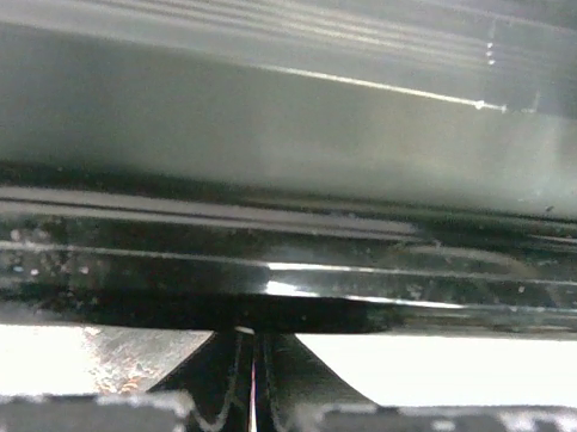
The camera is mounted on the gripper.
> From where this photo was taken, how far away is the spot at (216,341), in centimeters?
10.3 cm
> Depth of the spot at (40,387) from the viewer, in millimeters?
134 mm
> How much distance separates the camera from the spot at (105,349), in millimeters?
139 mm
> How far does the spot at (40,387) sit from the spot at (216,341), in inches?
2.6 in
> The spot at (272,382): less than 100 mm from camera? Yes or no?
yes
